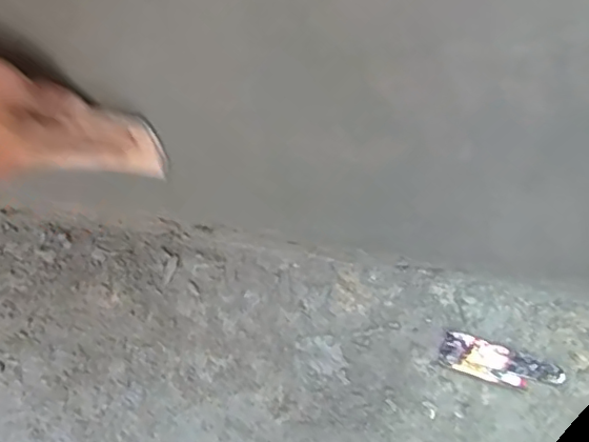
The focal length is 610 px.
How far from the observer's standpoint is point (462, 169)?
43.5 centimetres

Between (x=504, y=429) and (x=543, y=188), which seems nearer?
(x=543, y=188)

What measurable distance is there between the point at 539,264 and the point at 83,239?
43.1 cm

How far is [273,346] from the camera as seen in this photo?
1.875 feet

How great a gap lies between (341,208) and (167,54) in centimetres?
20.0

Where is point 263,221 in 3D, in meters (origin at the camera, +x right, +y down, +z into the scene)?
(-0.028, 0.000, 0.555)

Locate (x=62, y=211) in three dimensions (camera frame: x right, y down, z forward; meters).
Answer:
(-0.226, -0.010, 0.596)

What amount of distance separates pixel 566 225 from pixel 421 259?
13.7cm

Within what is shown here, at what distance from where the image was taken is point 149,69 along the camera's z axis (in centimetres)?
38.2

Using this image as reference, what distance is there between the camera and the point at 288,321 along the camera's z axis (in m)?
0.583

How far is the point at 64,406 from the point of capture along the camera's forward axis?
54.0 centimetres

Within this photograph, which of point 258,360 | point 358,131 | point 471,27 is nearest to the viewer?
point 471,27

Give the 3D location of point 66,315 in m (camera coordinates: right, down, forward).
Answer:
(-0.213, 0.088, 0.573)

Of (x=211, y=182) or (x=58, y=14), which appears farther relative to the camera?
(x=211, y=182)

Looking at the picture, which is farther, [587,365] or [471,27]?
[587,365]

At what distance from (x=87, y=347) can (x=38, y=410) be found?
66 mm

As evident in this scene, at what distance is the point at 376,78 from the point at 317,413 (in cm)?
32.1

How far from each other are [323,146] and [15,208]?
347 mm

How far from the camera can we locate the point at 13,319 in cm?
56.8

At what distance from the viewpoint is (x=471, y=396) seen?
0.562 meters

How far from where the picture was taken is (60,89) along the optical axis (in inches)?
15.65

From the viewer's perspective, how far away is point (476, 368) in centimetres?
56.0

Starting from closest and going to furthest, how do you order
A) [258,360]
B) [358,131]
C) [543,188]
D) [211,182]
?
1. [358,131]
2. [543,188]
3. [211,182]
4. [258,360]
